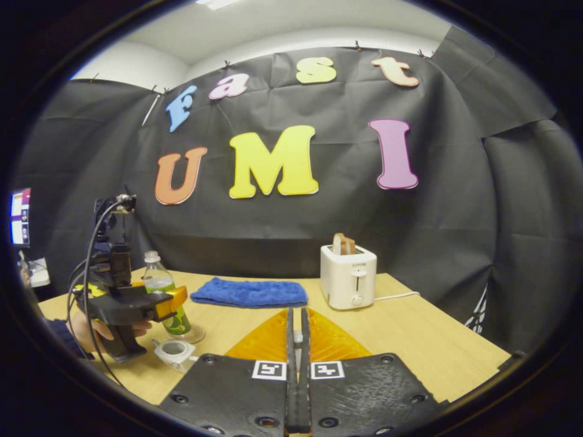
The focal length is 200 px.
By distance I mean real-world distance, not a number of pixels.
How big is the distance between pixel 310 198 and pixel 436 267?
22.54 inches

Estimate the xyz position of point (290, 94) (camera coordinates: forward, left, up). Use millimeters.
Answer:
(776, 11, 682)

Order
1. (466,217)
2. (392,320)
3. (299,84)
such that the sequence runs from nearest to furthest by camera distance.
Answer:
(392,320)
(466,217)
(299,84)

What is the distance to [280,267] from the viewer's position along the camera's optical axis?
2.402 ft

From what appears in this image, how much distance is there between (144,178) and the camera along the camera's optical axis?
0.905m

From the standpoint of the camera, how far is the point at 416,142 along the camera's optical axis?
56.5cm

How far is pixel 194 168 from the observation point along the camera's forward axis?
0.843 m

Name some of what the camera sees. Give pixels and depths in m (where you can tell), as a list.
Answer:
- coaster [198,335]: 0.331 m
- bottle [164,286]: 0.279 m
- small white teapot [174,351]

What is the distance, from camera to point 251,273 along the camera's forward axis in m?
0.758

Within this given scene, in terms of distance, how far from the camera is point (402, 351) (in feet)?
0.773

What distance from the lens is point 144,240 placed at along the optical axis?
880 mm

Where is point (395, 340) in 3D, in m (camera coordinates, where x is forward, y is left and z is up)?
(0.279, -0.207, -0.277)

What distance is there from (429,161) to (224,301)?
0.871 m

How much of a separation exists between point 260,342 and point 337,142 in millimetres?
754

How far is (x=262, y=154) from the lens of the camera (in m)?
0.770

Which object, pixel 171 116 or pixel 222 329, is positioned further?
pixel 171 116

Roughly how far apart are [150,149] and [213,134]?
52.7cm
